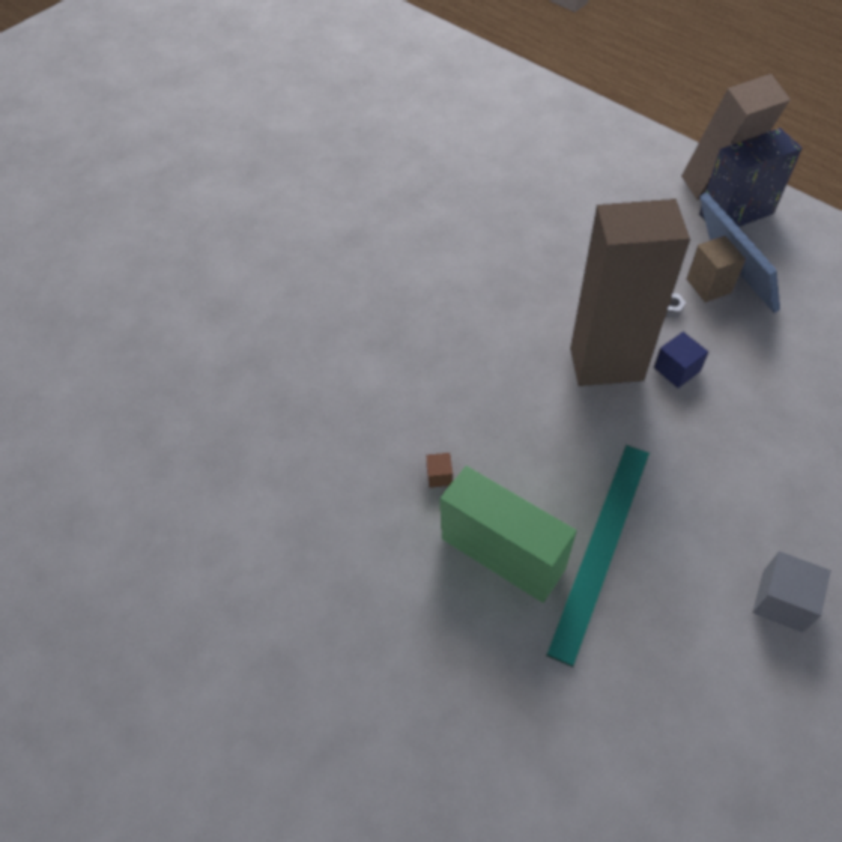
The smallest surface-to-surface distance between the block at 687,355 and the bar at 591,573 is 9.8 centimeters.
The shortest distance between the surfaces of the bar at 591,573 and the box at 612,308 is 8.5 centimeters.
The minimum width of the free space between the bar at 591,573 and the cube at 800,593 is 13.8 centimeters.
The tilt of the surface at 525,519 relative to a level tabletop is 0 degrees.
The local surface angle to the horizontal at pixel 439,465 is 0 degrees.
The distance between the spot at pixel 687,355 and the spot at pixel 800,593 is 28.4 centimeters.
